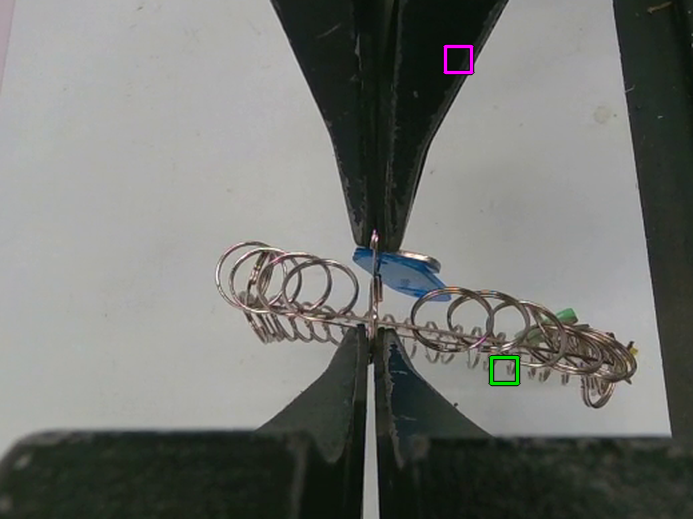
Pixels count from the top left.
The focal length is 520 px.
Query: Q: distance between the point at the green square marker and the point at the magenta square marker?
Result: around 0.275 m
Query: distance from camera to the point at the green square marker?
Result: around 0.333 m
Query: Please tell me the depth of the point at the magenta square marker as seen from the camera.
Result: around 0.093 m
